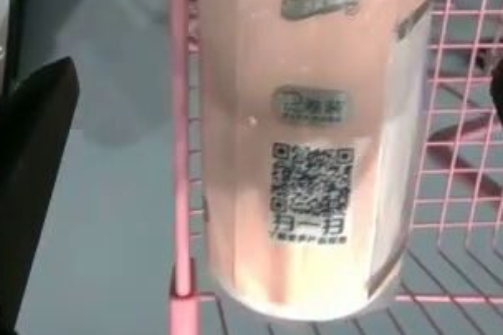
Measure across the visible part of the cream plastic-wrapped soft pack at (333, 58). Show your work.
Physical size: about 7.6 cm
Edges: (201, 57), (426, 60)
Size in the image = sqrt((426 - 201)^2 + (60 - 57)^2) = 225 px
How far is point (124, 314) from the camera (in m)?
1.112
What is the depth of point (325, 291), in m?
0.196
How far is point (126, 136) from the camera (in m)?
0.954
